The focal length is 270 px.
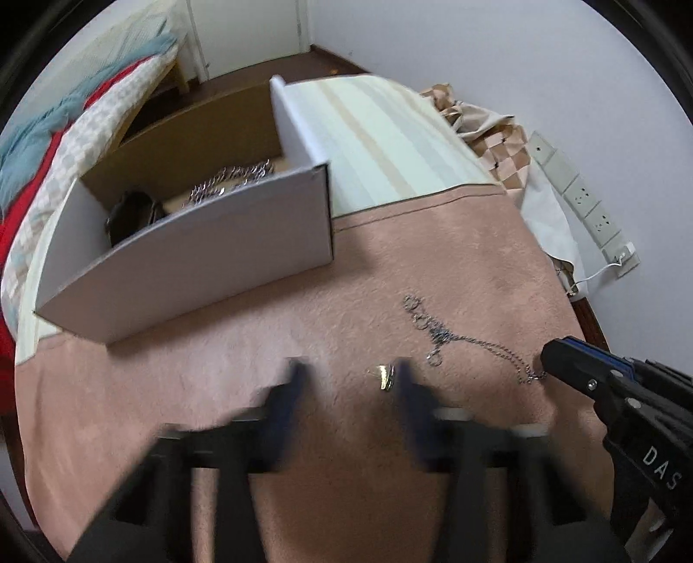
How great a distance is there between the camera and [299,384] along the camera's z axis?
103 mm

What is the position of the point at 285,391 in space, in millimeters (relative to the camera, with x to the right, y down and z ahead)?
(-24, 37, 93)

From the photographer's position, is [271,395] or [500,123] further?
[500,123]

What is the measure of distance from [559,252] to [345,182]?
517 mm

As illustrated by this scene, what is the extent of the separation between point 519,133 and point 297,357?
69.4cm

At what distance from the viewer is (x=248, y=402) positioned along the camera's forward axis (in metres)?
0.118

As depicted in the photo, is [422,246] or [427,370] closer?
[427,370]

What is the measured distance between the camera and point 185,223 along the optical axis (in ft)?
0.269

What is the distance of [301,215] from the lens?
0.106 meters

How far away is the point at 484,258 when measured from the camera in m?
0.152

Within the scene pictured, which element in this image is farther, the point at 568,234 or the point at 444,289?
the point at 568,234

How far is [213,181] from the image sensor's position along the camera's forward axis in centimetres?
17.7

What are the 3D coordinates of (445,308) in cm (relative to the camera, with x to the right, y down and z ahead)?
(5.3, 0.8, 13.9)

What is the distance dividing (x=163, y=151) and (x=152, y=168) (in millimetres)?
17

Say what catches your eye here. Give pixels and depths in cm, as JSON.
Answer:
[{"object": "white box", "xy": [194, 242], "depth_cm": 9.3}, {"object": "desk", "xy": [432, 260], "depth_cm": 15.1}, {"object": "pink cloth", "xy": [242, 346], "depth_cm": 13.0}, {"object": "small earring", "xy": [384, 375], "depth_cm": 12.5}]

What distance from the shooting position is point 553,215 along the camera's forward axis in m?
0.489

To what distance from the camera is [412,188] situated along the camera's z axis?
17.5 cm

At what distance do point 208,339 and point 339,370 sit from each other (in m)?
0.074
